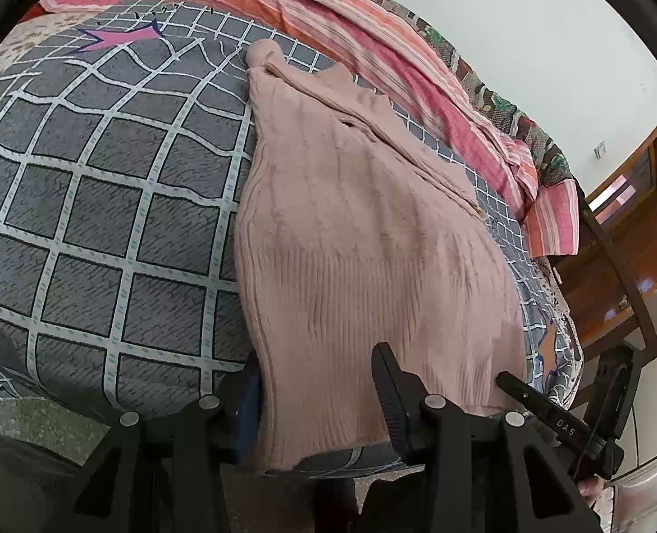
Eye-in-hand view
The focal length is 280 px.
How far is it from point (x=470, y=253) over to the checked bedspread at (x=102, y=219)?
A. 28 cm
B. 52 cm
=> A
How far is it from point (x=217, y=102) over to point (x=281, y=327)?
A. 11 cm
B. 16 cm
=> B
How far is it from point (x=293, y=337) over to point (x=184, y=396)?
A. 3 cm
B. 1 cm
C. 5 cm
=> C
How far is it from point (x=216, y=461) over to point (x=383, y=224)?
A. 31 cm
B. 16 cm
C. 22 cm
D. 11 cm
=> B
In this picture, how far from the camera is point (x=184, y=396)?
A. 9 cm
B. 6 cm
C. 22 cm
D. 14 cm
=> A
